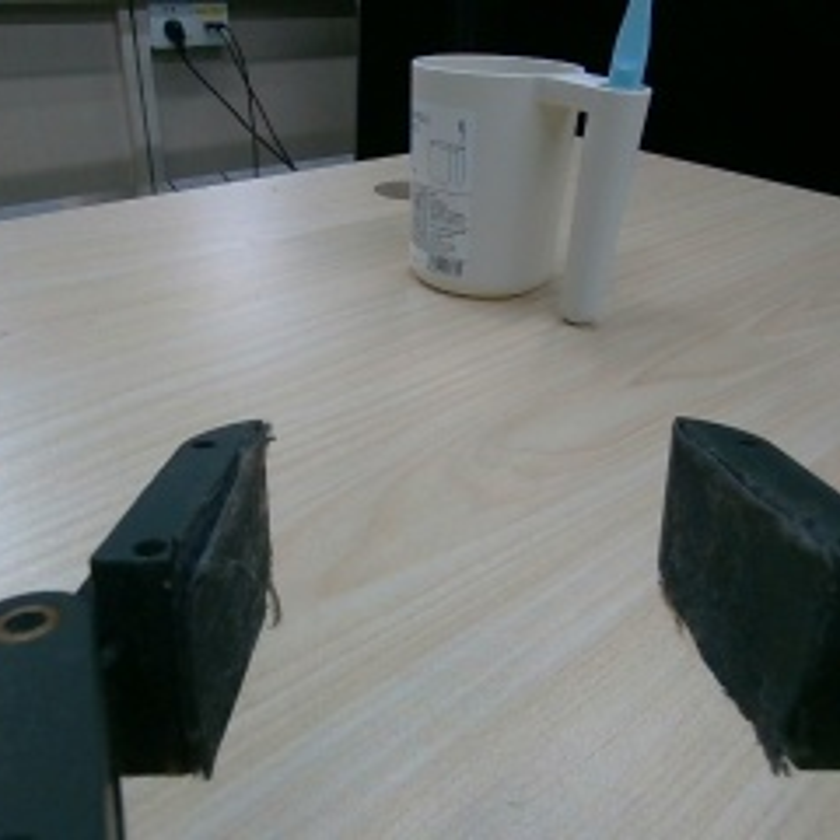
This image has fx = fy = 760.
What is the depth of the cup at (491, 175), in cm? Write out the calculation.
True size ≈ 9.5 cm
Edge pixels: (411, 159), (624, 204)
Size in pixels = √((624 - 411)² + (204 - 159)²) = 218 px
Distance from the camera = focal length × true size / size in pixels = 760 × 9.5 / 218 = 33.1 cm
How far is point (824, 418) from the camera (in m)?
0.28
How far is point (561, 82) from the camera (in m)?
0.29
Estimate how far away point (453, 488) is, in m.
0.23
